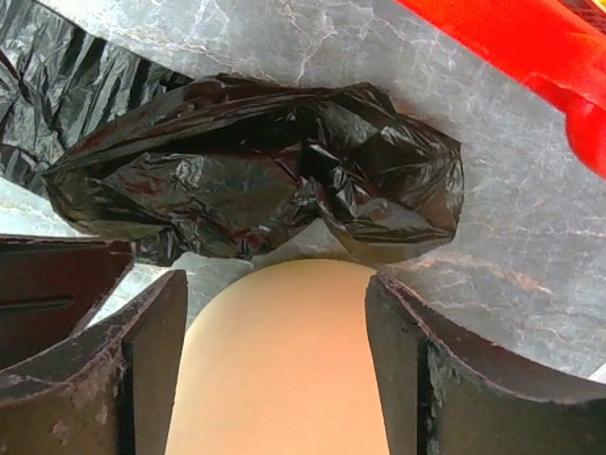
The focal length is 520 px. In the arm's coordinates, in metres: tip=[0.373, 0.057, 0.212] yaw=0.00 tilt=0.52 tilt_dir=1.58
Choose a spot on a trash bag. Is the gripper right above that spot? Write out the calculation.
Trash bag: pixel (224, 166)
Going straight down, the gripper lands at: (277, 158)
Error right in the picture ≈ -0.028 m
Error up in the picture ≈ -0.002 m
Picture right, in the arm's axes = (cos(yaw), sin(yaw)) = (cos(0.00), sin(0.00)) = (1.000, 0.000)
Picture up, in the arm's axes = (-sin(yaw), cos(yaw)) = (0.000, 1.000)
Move = error right × picture right + error up × picture up = -0.028 × (1.000, 0.000) + (-0.002) × (0.000, 1.000) = (-0.028, -0.002) m
New position = tip + move = (0.373, 0.057) + (-0.028, -0.002) = (0.345, 0.055) m
Distance to move = √((-0.028)² + (-0.002)²) = 0.028 m
Lined up (within 0.02 m)? 0.028 ≥ 0.02, so no
